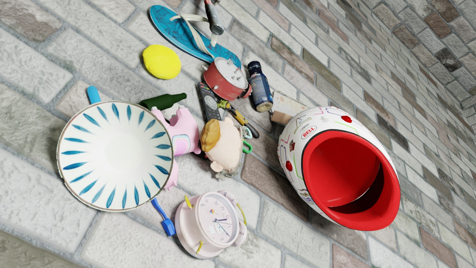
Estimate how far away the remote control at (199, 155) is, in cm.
73.1
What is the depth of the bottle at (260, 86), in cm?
97.9
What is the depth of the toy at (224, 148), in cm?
71.0
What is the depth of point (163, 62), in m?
0.765
